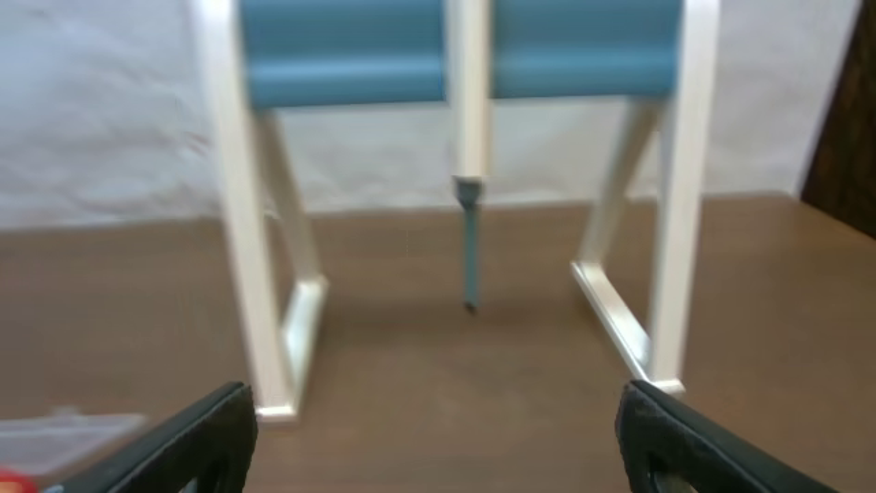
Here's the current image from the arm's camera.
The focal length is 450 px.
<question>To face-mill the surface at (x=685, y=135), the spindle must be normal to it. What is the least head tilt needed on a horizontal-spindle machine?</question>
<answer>13°</answer>
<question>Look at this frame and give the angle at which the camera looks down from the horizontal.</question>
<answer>31°</answer>
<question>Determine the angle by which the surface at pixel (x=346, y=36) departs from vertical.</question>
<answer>13°</answer>
